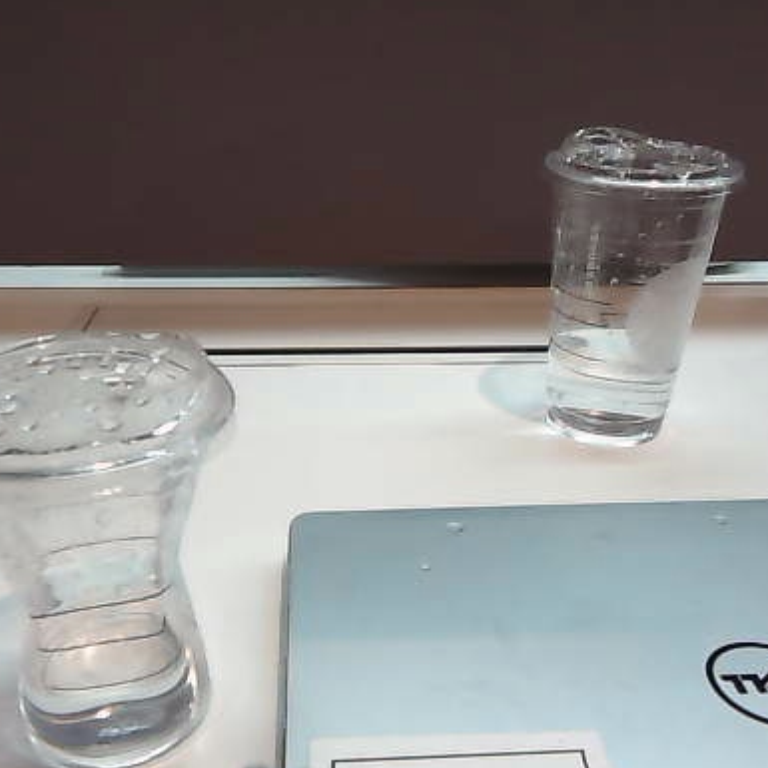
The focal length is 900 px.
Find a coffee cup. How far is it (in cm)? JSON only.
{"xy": [82, 541], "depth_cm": 24.5}
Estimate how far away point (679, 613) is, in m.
0.339
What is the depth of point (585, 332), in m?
0.472
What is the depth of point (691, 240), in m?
0.439
